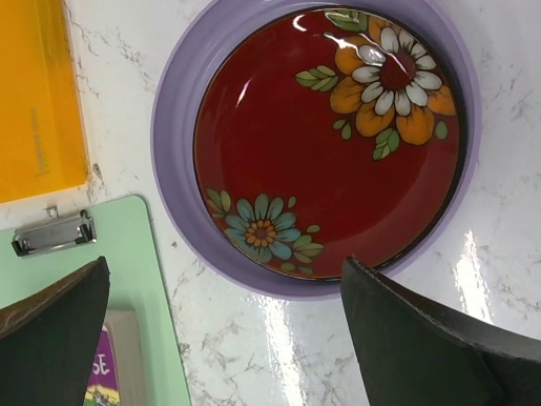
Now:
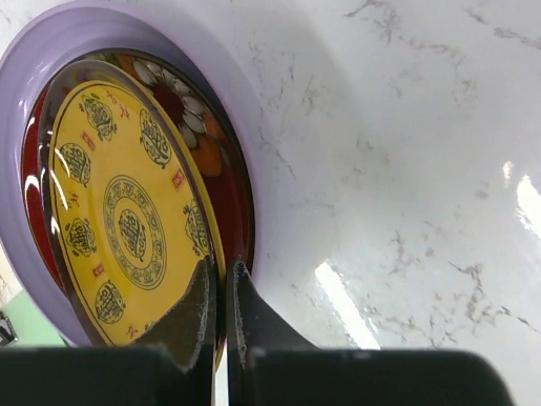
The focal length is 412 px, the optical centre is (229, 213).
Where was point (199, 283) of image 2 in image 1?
on the gripper
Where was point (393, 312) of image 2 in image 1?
[524, 294]
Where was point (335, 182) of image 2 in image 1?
[515, 179]
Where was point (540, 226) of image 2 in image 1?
out of view
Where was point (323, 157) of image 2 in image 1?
[512, 157]
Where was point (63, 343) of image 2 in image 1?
[154, 255]
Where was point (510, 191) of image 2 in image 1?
out of view
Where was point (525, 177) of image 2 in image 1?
out of view
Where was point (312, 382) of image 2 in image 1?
on the gripper
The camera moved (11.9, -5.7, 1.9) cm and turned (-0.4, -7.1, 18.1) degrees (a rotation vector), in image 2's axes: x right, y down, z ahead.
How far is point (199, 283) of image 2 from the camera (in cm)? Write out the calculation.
Same point in image 1: it moves with the camera, so can't triangulate
Depth by eye ≈ 11.8 cm
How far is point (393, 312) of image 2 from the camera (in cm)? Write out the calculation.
Same point in image 1: (524, 294)
Lens distortion: small
Without the rotation = (524, 294) rotated by (0.4, 7.1, -18.1) degrees = (620, 185)
Disparity in x = 620 − 393 = 227 px
Pixels from centre = 620 − 229 = 391 px
Depth = (focal length × move right − pixels from centre × move ahead) ÷ disparity = (412 × 11.9 − 391 × 1.9) ÷ 227 = (4902.8 − 742.9) ÷ 227 = 4159.9 ÷ 227 = 18.3 cm
